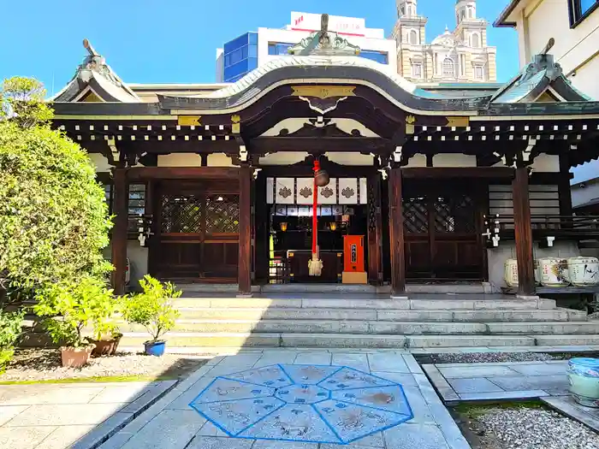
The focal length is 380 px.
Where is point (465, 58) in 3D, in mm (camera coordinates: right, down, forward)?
(25968, -26035, 59188)

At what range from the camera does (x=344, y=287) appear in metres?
9.83

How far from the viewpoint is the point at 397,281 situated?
26.0ft

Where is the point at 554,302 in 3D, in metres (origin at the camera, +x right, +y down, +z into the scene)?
(5.22, 1.60, 7.73)

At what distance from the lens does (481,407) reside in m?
3.97

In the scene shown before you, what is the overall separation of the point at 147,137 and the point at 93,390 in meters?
5.51

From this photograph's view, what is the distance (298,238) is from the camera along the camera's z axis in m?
17.1

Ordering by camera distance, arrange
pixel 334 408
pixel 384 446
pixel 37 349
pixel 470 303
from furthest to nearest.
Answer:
pixel 470 303
pixel 37 349
pixel 334 408
pixel 384 446

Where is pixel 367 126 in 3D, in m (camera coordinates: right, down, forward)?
(1.54, -2.23, 8.56)

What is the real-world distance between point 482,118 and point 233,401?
6835mm

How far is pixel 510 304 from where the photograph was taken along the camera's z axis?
24.7 ft

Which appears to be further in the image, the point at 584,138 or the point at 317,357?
the point at 584,138

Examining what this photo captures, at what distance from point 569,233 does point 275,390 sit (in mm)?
8232

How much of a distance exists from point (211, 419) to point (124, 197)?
6.24 meters

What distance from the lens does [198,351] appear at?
6.10m

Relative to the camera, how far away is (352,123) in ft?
28.9

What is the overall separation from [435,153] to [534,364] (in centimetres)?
514

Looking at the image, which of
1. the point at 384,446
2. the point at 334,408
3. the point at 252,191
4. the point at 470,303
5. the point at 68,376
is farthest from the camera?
the point at 252,191

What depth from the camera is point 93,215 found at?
5.81 m

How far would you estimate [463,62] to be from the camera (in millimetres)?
59281

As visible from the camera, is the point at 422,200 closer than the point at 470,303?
No

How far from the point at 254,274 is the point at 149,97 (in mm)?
6718
